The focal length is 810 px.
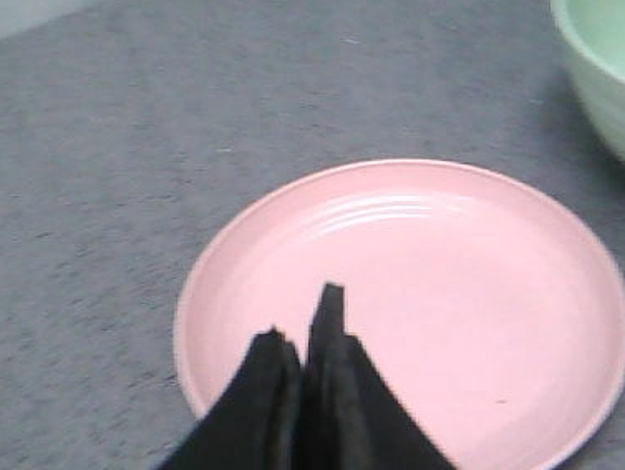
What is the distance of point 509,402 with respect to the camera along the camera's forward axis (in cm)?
33.9

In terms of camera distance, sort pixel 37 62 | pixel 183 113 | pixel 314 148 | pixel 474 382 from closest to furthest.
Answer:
pixel 474 382
pixel 314 148
pixel 183 113
pixel 37 62

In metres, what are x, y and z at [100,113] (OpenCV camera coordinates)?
(-0.148, -0.084, 0.565)

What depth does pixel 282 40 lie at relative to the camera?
1.966 ft

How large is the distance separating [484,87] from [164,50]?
24.8 cm

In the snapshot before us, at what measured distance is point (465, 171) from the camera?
1.366ft

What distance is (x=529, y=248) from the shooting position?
15.36 inches

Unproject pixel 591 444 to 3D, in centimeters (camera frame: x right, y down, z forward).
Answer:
(11.0, 8.2, 32.5)

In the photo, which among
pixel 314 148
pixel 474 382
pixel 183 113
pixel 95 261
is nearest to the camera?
pixel 474 382

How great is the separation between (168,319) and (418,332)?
4.98 inches

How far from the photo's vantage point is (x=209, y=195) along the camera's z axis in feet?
1.571

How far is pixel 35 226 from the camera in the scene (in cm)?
48.4

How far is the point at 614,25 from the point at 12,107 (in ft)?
1.345

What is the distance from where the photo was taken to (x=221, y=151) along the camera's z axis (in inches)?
20.05

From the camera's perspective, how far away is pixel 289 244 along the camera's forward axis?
0.421 m

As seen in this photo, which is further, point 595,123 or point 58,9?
point 58,9

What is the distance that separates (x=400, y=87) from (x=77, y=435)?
295mm

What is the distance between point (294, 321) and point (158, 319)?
7.3 centimetres

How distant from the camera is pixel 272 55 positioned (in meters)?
0.586

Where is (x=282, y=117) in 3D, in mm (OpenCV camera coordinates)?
(-19, -77, 526)

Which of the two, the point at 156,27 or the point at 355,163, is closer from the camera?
the point at 355,163

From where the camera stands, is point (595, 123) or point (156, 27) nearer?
point (595, 123)

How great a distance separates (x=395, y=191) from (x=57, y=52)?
345 millimetres
